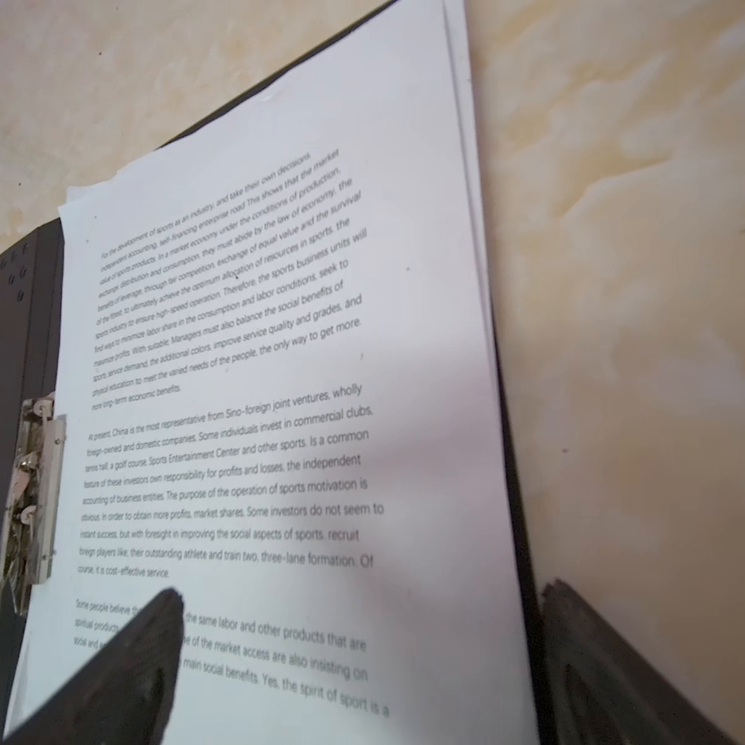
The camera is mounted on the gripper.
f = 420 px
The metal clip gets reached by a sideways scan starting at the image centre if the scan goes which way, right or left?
left
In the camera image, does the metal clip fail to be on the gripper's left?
no
